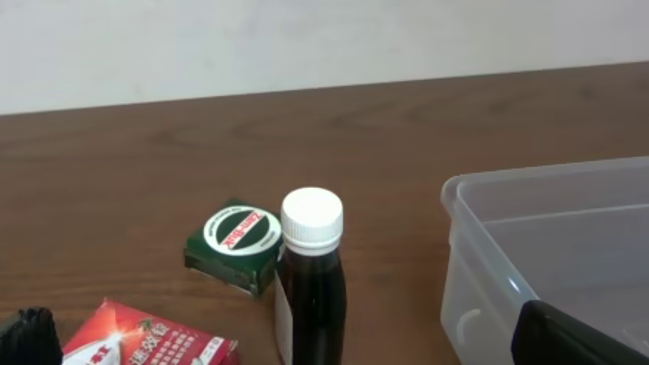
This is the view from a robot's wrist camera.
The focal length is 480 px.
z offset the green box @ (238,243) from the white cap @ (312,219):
0.112 m.
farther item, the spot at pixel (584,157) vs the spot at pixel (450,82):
The spot at pixel (450,82).
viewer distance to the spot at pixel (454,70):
0.652 m.
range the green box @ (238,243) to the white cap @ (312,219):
0.127 m.
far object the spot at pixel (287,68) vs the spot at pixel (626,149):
The spot at pixel (287,68).
